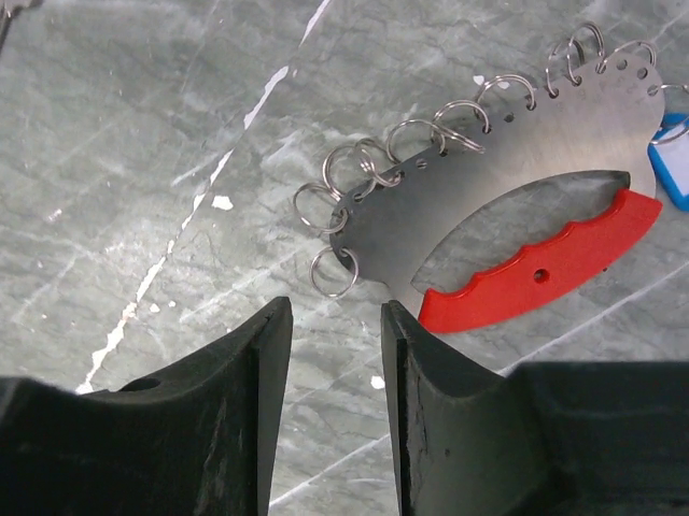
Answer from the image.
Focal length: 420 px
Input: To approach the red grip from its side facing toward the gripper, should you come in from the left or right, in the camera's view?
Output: Left
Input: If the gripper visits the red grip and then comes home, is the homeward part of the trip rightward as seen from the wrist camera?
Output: No
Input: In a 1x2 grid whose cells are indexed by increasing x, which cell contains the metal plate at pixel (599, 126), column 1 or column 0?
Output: Column 1
